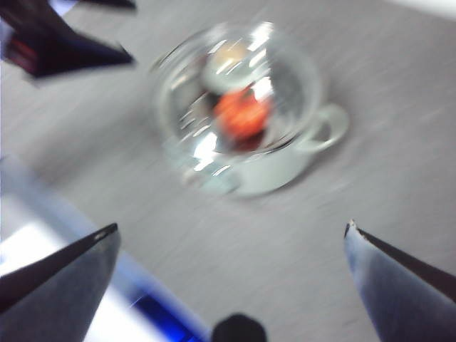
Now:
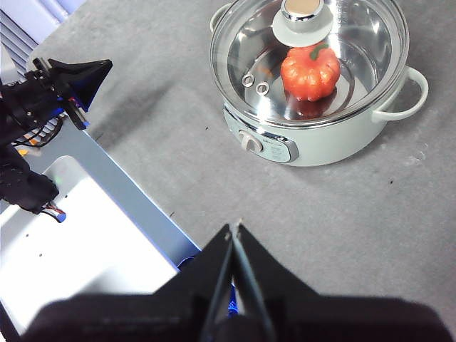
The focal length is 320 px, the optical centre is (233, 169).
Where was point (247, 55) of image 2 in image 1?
[188, 96]
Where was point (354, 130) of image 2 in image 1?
[285, 160]
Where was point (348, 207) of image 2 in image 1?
[287, 231]
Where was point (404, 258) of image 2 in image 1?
[338, 274]
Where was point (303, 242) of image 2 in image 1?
[249, 268]
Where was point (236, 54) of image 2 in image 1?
[177, 95]
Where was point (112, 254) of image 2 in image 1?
hidden
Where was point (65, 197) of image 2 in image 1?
out of view
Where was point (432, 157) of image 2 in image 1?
[353, 182]
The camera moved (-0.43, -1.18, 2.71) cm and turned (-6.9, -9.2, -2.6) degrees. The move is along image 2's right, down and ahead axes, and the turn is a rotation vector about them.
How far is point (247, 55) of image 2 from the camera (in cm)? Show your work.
Same point in image 1: (188, 96)
Lens distortion: small
With the camera's turn undone = (188, 96) rotated by (6.9, 9.2, 2.6) degrees = (243, 54)
Disparity in x = 243 - 247 = -4 px, too small to triangulate
Estimated depth ≈ 50.0 cm
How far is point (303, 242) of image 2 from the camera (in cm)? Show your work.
Same point in image 1: (249, 268)
Lens distortion: small
With the camera's turn undone = (249, 268) rotated by (6.9, 9.2, 2.6) degrees = (297, 230)
Disparity in y = 230 - 242 = -12 px
Pixels from centre = 230 - 169 = 61 px
Depth = (focal length * move down - pixels from centre * move ahead) / disparity = (320 * (-1.18) - 61 * 2.71) / (-12) = (-377.6 - 165.31) / (-12) = -542.91 / (-12) = 45.2 cm
